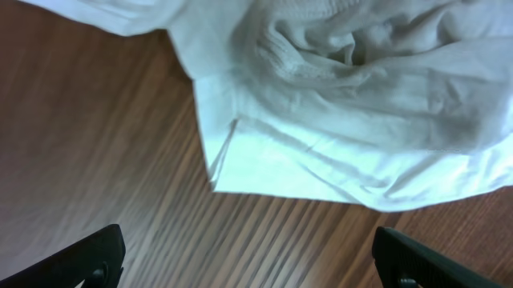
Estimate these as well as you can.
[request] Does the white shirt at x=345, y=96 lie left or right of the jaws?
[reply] I'm going with right.
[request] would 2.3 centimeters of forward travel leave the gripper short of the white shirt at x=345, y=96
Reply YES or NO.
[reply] YES
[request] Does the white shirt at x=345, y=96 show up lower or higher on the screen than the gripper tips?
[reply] The white shirt at x=345, y=96 is higher in the shot.
